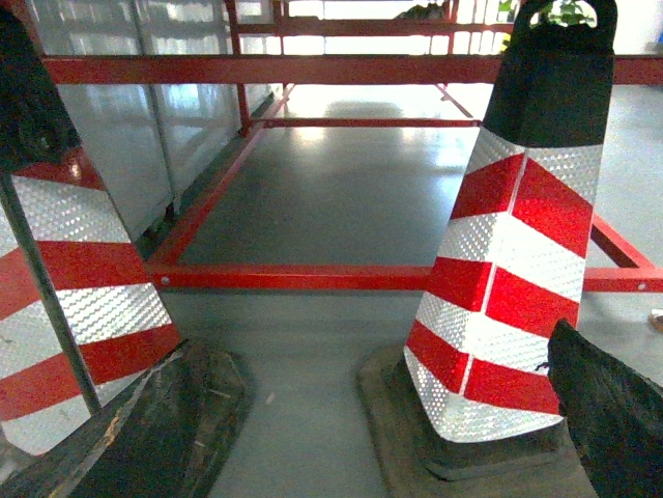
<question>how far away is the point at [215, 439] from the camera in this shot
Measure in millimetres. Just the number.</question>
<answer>644</answer>
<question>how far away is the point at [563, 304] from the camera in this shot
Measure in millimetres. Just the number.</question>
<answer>518</answer>
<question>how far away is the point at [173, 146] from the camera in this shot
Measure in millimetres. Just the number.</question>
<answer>1322</answer>
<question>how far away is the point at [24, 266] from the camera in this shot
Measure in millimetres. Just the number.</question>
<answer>415</answer>
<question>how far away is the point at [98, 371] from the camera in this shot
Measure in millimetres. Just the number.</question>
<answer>486</answer>
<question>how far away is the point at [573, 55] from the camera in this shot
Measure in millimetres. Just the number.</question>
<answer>398</answer>
